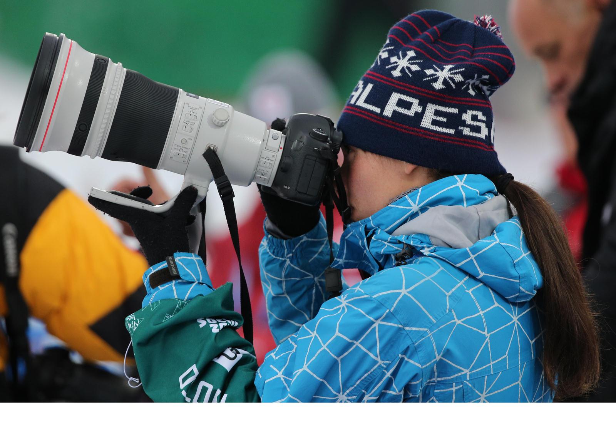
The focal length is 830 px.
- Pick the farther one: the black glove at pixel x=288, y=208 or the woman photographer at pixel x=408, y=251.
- The black glove.
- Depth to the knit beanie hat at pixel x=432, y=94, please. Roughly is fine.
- 102 cm.
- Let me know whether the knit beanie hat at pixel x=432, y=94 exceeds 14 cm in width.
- Yes.
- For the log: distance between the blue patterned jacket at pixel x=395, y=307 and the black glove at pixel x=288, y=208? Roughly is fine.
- 33 cm.
